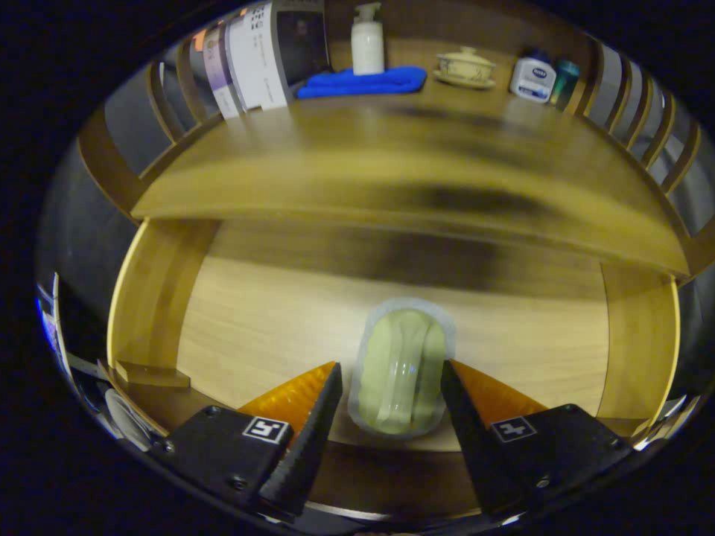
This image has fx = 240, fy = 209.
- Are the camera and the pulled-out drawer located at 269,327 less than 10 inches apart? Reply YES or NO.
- YES
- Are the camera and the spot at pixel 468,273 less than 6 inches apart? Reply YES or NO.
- NO
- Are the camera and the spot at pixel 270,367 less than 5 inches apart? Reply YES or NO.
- NO
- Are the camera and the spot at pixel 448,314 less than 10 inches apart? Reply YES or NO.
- YES
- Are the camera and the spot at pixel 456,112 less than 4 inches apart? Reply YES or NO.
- NO
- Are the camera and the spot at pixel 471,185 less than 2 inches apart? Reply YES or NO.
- NO
